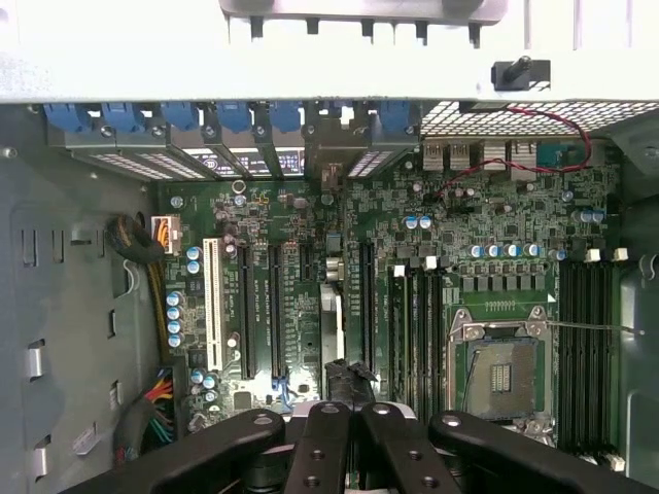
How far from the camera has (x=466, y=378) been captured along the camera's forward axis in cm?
28.5

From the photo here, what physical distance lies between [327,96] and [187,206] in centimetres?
17.3

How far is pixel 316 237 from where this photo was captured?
0.28 metres

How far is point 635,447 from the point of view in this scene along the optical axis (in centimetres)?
28.3

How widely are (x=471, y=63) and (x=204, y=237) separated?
19.8cm

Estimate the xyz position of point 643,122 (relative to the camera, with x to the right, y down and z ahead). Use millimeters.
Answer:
(162, -66, 207)

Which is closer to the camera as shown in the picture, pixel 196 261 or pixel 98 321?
pixel 98 321

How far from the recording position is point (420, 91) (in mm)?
126

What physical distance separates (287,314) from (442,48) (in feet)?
0.64

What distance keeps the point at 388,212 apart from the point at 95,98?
0.19 meters

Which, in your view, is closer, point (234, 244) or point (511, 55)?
point (511, 55)

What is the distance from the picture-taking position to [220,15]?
0.933 feet

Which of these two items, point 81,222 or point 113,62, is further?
point 81,222

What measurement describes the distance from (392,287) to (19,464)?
21.2 cm

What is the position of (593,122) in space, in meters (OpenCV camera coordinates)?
(0.141, -0.068, 0.213)

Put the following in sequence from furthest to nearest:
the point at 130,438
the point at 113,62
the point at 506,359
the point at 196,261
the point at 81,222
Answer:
1. the point at 506,359
2. the point at 196,261
3. the point at 130,438
4. the point at 81,222
5. the point at 113,62

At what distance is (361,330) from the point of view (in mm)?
278

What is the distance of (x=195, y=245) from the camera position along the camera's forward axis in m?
0.27

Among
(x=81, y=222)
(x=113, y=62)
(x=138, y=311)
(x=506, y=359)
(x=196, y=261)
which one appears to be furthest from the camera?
(x=506, y=359)

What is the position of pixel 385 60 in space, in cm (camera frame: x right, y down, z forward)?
(1.8, -5.9, 12.5)

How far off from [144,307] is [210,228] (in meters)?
0.07

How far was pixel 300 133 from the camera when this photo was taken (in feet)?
0.55

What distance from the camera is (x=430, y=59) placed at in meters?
0.13
